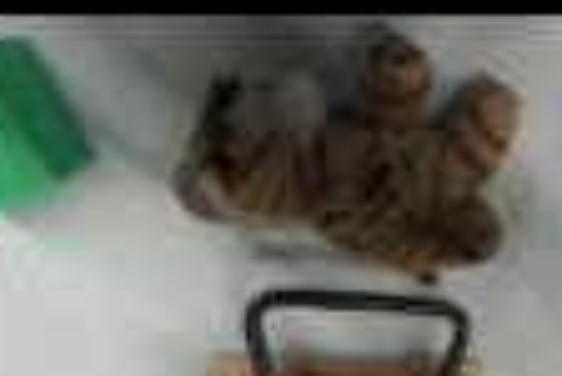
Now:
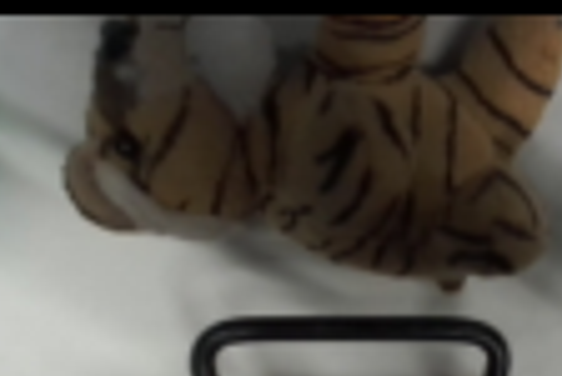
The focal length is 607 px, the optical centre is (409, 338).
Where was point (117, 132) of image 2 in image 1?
[216, 153]
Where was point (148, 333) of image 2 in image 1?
[196, 302]
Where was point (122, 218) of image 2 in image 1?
[213, 211]
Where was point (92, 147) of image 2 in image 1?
[194, 162]
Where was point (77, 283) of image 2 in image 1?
[148, 260]
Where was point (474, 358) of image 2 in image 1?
[442, 337]
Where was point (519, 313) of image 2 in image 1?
[477, 304]
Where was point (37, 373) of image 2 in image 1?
[104, 329]
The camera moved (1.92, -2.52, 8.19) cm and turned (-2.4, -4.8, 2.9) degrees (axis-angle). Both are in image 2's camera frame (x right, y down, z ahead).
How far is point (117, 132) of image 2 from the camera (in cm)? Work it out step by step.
Same point in image 1: (216, 153)
Lens distortion: small
Corrected for the turn = (216, 153) rotated by (2.4, 4.8, -2.9) degrees = (259, 138)
Parallax in x = 259 - 117 = 142 px
Pixels from centre = 259 - 409 = -150 px
Depth = (focal length * move right - pixels from centre * move ahead) / parallax = (607 * 1.92 - (-150) * 8.19) / 142 = (1165.44 - (-1228.5)) / 142 = 2393.94 / 142 = 16.9 cm
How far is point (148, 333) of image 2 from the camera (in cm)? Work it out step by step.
Same point in image 1: (196, 302)
Lens distortion: small
Corrected for the turn = (196, 302) rotated by (2.4, 4.8, -2.9) degrees = (249, 287)
Parallax in x = 249 - 148 = 101 px
Pixels from centre = 249 - 409 = -160 px
Depth = (focal length * move right - pixels from centre * move ahead) / parallax = (607 * 1.92 - (-160) * 8.19) / 101 = (1165.44 - (-1310.4)) / 101 = 2475.84 / 101 = 24.5 cm
